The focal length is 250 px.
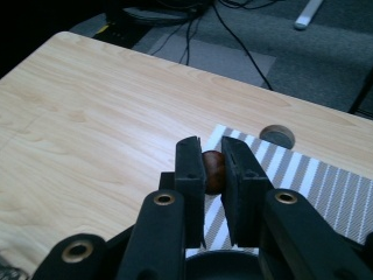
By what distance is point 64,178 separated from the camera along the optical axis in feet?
1.224

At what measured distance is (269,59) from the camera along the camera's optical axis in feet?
4.524

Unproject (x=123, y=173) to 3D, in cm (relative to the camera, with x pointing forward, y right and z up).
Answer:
(36.4, -8.9, -4.8)

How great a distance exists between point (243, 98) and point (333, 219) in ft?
0.703

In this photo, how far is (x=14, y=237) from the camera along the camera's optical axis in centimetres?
33.3

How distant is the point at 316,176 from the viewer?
0.325 m

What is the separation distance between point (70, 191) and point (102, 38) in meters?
1.477

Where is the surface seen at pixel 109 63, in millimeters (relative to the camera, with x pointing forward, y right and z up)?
(504, -154, 152)

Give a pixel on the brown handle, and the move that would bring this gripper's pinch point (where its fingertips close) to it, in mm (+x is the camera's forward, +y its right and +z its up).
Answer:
[214,170], offset (-18, 1, -3)

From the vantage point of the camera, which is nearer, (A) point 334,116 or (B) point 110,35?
(A) point 334,116

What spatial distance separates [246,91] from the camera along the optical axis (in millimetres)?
419

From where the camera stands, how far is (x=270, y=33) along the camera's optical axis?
150.3 centimetres

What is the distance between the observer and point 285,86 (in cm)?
126.6

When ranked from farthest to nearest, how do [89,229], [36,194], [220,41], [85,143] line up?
1. [220,41]
2. [85,143]
3. [36,194]
4. [89,229]

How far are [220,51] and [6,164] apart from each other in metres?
1.290

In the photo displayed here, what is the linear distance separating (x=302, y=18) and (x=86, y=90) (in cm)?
148.6

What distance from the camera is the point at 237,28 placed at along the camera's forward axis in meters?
1.565

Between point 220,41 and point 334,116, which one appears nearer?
point 334,116
